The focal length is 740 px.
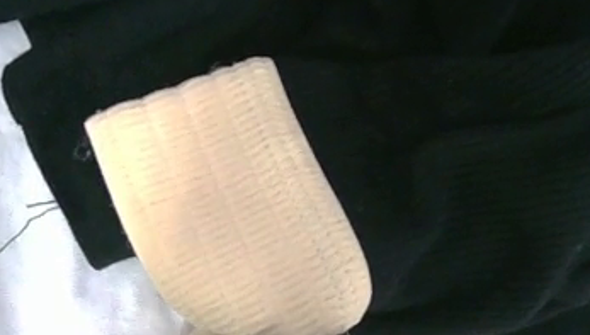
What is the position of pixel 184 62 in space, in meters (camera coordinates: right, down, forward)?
(-0.022, -0.021, 0.153)

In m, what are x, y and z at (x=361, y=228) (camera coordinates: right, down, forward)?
(0.012, 0.011, 0.134)

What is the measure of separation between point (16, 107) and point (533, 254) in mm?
105

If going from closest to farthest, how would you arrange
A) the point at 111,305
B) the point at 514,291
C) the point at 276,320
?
the point at 276,320 → the point at 514,291 → the point at 111,305

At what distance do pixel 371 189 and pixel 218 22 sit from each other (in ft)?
0.152

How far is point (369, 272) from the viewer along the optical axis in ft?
0.445

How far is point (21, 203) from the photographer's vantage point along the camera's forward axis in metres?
0.159

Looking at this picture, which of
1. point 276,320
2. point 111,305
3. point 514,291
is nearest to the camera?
point 276,320

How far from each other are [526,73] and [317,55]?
4.4 centimetres

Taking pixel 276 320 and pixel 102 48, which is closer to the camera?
pixel 276 320

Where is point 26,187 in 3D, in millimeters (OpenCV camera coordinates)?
(-58, 5, 160)

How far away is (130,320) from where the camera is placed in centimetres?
16.8

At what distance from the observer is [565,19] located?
0.130 metres

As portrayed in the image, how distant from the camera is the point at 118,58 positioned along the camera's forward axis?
0.149m

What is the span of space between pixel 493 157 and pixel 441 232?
0.017 metres

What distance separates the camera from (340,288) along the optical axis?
0.400 ft

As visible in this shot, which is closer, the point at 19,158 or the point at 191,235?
the point at 191,235

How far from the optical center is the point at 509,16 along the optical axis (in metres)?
0.134

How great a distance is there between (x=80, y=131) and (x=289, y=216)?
2.09 inches

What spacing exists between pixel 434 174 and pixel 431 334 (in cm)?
3.5

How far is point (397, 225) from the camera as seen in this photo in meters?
0.138

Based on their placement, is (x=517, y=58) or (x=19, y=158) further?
(x=19, y=158)

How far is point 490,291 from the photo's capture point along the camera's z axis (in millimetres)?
144
